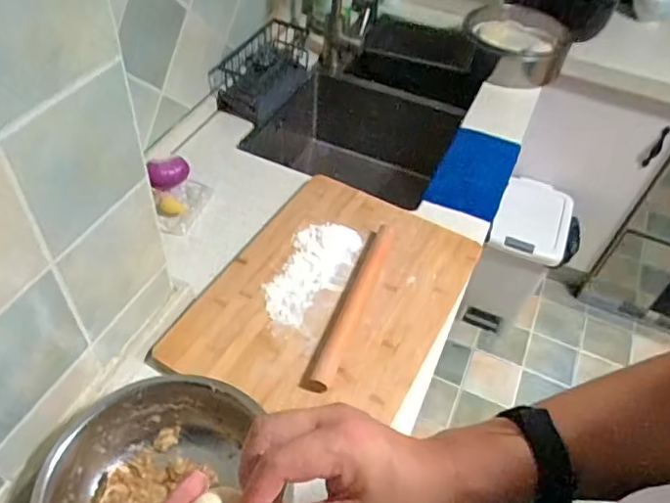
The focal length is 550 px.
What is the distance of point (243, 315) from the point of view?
77.5cm

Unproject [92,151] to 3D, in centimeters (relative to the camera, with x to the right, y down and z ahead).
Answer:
(-23.5, -9.7, 52.4)

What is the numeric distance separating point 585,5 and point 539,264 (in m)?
0.64

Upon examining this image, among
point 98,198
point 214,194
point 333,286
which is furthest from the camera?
point 214,194

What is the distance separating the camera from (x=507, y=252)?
1.49 meters

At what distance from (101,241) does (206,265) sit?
315 millimetres

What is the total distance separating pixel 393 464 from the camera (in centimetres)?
35.6

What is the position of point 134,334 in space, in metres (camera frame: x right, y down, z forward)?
(-0.265, 0.109, 0.718)

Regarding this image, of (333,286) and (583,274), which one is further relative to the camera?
(583,274)

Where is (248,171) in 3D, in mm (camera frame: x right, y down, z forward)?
(-161, -148, 1024)

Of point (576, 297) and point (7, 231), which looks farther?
point (576, 297)

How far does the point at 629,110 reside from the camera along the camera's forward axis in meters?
1.39

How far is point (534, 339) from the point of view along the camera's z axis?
1.77m

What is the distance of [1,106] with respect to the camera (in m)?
0.41

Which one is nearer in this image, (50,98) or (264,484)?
(264,484)

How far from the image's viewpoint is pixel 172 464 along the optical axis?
2.089ft

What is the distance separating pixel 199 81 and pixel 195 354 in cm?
58.6

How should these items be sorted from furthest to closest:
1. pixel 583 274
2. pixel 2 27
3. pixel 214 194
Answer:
pixel 583 274 → pixel 214 194 → pixel 2 27

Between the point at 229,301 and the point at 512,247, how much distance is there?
0.94 metres

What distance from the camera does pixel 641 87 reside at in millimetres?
1427

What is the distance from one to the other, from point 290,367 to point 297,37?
2.633 ft

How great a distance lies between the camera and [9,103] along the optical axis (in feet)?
1.37

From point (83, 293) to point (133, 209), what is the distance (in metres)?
0.11
